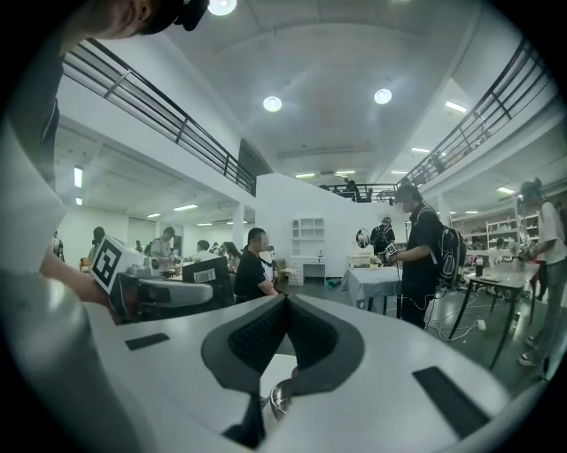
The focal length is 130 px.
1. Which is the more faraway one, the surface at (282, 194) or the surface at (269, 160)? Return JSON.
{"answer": "surface at (269, 160)"}
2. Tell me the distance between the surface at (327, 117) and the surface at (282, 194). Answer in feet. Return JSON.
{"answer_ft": 12.2}
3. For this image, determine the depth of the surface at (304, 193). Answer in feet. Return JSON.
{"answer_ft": 14.7}
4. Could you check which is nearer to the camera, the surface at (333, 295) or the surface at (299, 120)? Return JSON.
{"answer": "surface at (333, 295)"}
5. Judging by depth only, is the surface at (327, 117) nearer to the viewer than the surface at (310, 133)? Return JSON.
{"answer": true}
